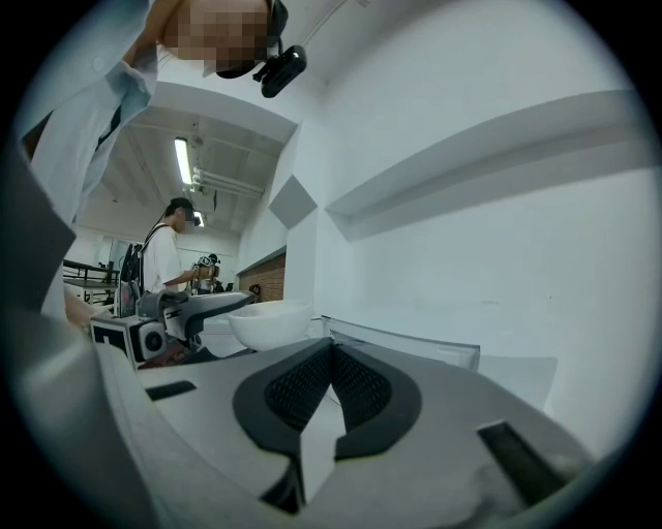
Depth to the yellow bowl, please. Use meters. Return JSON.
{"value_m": null}
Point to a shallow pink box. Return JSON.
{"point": null}
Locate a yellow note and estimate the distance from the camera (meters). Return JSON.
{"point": null, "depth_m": null}
